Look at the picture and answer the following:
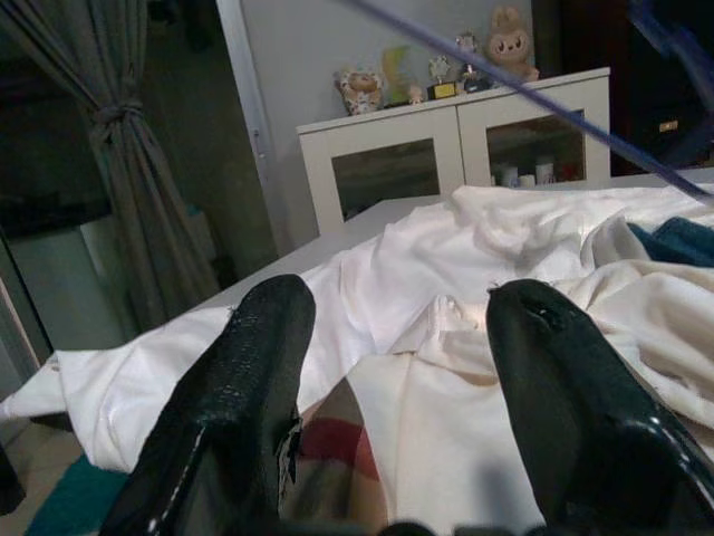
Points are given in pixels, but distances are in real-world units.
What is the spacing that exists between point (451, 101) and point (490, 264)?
27.50 inches

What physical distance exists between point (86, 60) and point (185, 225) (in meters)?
0.469

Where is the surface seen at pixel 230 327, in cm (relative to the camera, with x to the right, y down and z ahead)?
(-2.3, 1.0, 7.6)

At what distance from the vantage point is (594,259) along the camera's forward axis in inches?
15.07

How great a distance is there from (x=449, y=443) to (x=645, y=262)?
18.2 cm

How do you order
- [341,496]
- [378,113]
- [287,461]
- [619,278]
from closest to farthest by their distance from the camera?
[287,461]
[341,496]
[619,278]
[378,113]

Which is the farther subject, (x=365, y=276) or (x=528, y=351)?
(x=365, y=276)

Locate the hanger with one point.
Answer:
[537, 96]

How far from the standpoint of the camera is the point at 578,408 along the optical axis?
6.4 centimetres

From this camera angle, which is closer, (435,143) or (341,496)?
(341,496)

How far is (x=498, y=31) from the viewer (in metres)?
1.289

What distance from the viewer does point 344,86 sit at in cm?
130.2

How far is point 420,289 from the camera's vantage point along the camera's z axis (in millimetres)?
411

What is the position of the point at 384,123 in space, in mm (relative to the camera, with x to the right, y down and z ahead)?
(44, -328, 1021)

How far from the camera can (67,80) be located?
3.783 feet

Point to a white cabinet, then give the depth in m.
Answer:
(457, 145), 1.051 m

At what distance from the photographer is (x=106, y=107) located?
1.172 metres

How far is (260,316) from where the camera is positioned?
0.079 m

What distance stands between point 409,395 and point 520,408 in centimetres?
12.4
